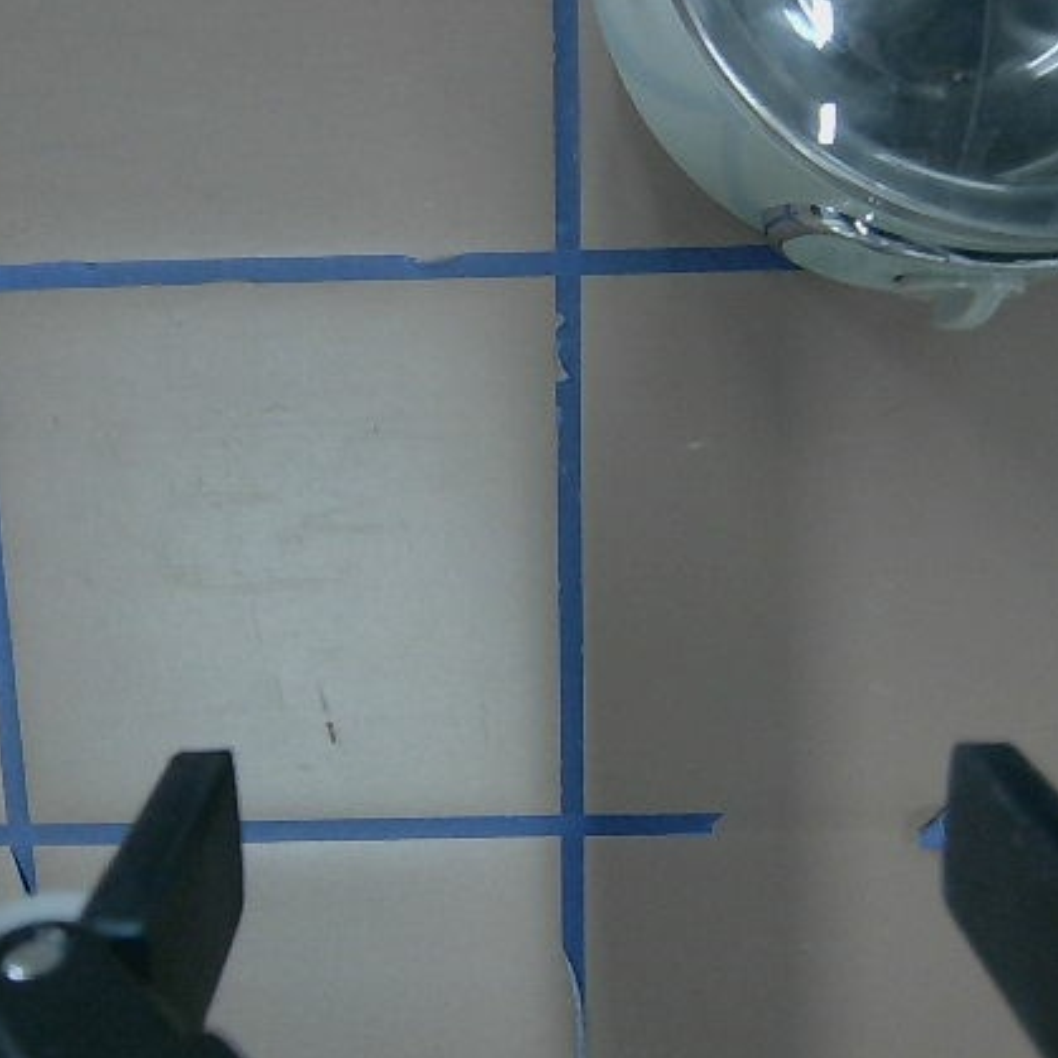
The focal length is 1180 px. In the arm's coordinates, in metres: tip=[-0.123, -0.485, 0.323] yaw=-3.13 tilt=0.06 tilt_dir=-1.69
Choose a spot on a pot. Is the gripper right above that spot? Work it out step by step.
Pot: at (943, 69)
Spot straight below the gripper: (546, 470)
Gap right in the image ≈ 0.137 m
Gap up in the image ≈ 0.144 m
Image right, in the arm's axes = (cos(yaw), sin(yaw)) = (cos(-3.13), sin(-3.13)) = (-1.000, -0.012)
Image up, in the arm's axes = (-sin(yaw), cos(yaw)) = (0.012, -1.000)
Move = gap right × image right + gap up × image up = 0.137 × (-1.000, -0.012) + 0.144 × (0.012, -1.000) = (-0.135, -0.146) m
Goal = tip + move = (-0.123, -0.485) + (-0.135, -0.146) = (-0.258, -0.631) m
Distance to move = √((-0.135)² + (-0.146)²) = 0.199 m
Lined up (within 0.02 m)? 0.199 ≥ 0.02, so no
